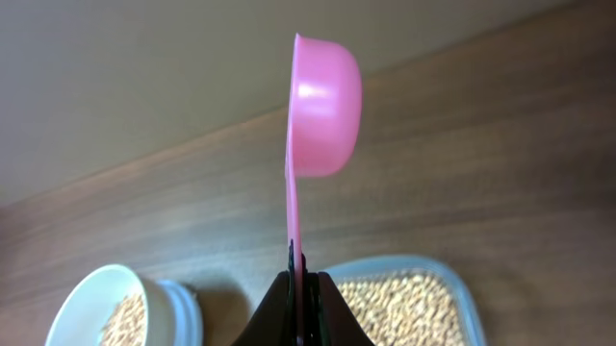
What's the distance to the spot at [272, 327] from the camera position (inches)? Looking through the camera, the spot at [272, 327] is about 2.4 inches away.
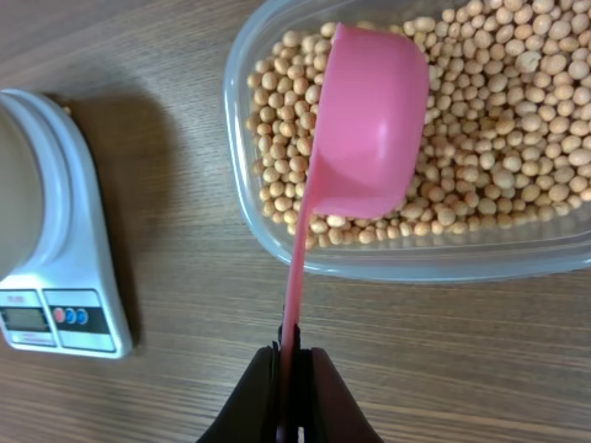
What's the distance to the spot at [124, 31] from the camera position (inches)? Looking through the camera, the spot at [124, 31] is about 10.9 inches away.
